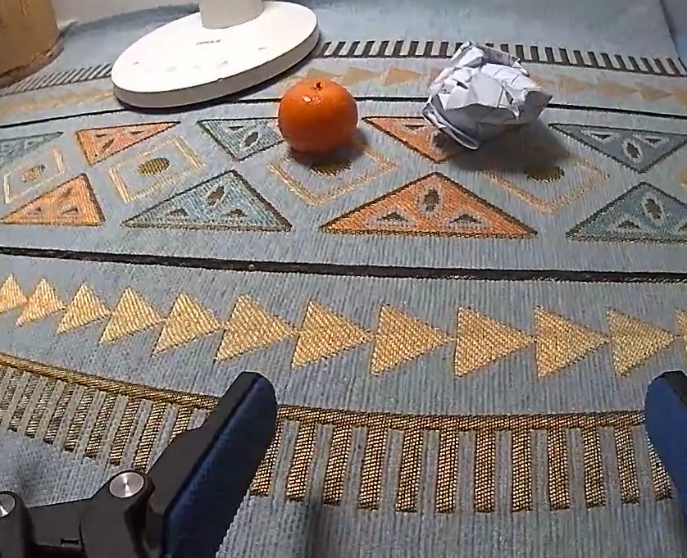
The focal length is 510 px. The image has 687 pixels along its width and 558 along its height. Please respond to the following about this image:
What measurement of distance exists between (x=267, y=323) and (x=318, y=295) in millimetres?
21

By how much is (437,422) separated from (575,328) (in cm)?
5.9

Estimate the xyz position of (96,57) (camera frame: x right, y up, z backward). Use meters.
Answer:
(-0.238, 0.191, -0.394)

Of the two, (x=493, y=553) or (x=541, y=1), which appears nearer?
(x=493, y=553)

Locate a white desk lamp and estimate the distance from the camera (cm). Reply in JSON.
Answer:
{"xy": [219, 52], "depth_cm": 31.0}

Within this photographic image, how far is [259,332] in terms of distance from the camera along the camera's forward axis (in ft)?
0.577

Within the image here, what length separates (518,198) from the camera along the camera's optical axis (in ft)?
0.676

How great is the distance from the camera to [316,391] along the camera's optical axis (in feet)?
0.519

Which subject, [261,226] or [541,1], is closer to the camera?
[261,226]

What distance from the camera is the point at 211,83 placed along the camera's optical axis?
281 millimetres

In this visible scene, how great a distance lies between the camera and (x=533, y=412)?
14.2 centimetres

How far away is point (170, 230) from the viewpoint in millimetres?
219

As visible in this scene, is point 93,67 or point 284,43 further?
point 93,67

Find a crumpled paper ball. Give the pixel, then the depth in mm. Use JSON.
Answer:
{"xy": [483, 96], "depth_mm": 199}

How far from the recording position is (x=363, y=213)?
211 mm

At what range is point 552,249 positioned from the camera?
7.25 inches

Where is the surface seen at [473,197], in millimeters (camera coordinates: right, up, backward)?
(55, 35, -209)

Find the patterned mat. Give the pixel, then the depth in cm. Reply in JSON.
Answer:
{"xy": [420, 257], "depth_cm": 19.0}

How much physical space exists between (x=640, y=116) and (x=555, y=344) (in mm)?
174

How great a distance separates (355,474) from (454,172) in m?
0.143
